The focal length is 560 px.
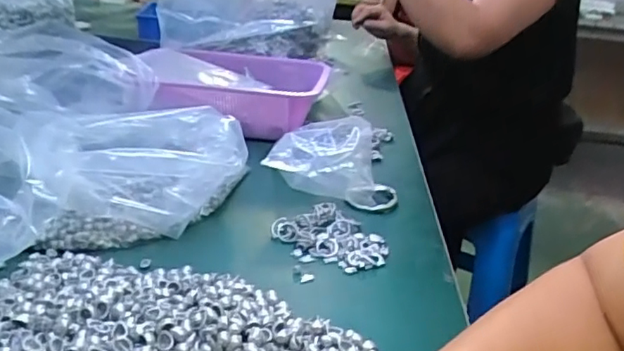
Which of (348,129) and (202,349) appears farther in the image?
(348,129)

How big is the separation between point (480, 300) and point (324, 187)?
804 millimetres

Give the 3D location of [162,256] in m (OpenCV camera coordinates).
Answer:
(-0.132, 0.071, 0.500)

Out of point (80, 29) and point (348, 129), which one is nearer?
point (348, 129)

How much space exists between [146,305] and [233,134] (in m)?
0.249

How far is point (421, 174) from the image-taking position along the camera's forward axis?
69.9cm

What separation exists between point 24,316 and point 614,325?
0.361 metres

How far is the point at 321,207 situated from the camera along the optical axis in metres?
0.578

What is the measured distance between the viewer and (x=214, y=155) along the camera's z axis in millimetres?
558

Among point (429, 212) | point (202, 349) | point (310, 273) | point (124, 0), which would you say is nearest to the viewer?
point (202, 349)

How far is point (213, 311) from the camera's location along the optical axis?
39.2 cm

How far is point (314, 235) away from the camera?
1.772ft

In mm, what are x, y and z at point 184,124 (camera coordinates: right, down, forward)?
(-142, -57, 630)

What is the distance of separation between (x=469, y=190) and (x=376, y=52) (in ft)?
1.354

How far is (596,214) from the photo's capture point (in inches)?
80.75

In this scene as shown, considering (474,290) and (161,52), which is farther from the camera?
(474,290)

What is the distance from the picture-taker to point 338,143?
626mm

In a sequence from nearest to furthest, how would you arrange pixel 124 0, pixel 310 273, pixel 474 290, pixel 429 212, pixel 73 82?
pixel 310 273, pixel 429 212, pixel 73 82, pixel 474 290, pixel 124 0

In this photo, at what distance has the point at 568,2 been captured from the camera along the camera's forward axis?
38.79 inches

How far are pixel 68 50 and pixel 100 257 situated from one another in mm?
370

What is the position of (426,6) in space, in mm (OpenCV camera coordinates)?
(188, -277, 907)

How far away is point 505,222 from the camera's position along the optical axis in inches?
47.88

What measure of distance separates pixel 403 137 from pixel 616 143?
1848 mm
